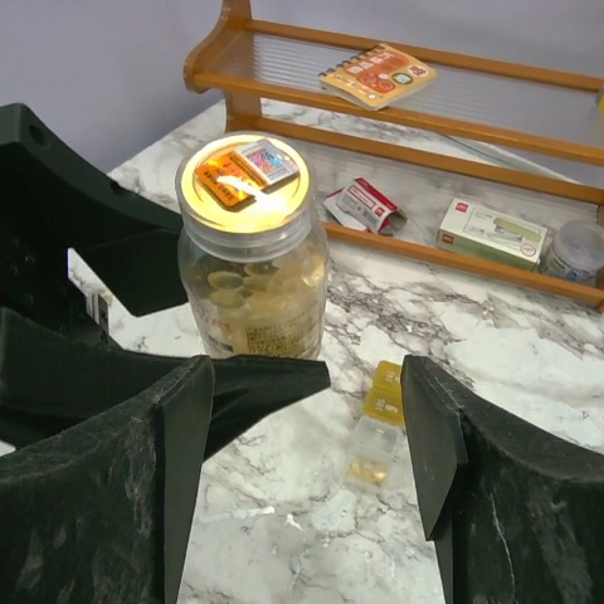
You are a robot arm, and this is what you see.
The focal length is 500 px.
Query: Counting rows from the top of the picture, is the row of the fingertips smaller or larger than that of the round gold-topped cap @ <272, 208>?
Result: larger
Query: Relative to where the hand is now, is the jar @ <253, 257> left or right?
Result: left
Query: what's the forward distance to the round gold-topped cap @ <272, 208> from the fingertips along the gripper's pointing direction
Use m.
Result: around 0.025m
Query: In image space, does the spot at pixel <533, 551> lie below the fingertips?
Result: yes
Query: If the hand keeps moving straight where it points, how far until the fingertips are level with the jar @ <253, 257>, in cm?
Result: around 1.9cm
